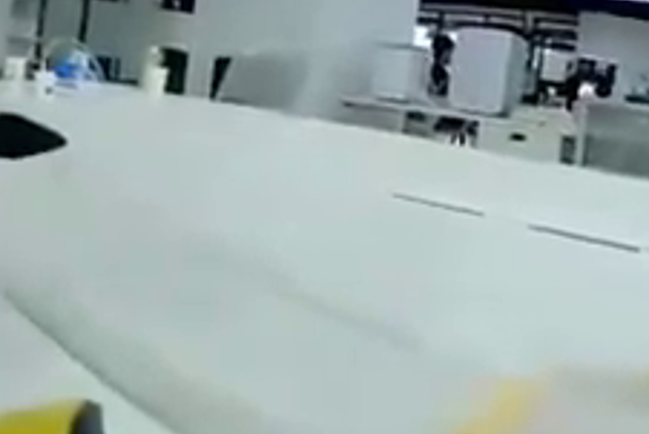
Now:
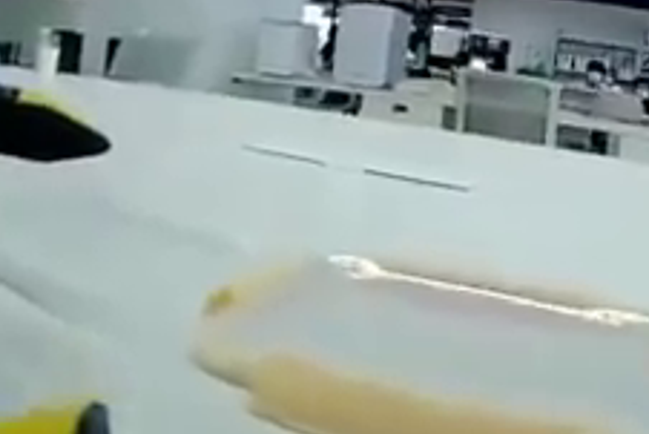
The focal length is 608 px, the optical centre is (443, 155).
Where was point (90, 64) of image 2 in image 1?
[196, 84]
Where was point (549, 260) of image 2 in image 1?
out of view
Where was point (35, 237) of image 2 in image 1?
[179, 330]
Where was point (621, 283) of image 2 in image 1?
out of view
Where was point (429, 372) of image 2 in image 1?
out of view
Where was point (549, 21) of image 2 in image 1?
out of view
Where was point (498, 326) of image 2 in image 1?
out of view
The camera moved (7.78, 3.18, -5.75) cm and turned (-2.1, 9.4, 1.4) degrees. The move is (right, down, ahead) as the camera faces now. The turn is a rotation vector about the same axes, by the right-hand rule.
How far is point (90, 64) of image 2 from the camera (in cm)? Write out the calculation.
Same point in image 1: (196, 84)
Lens distortion: too large to triangulate
Depth by eye ~ 330.1 cm
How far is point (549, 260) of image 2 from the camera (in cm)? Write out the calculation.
Same point in image 1: out of view, so can't triangulate
Depth by eye ~ 43.6 cm
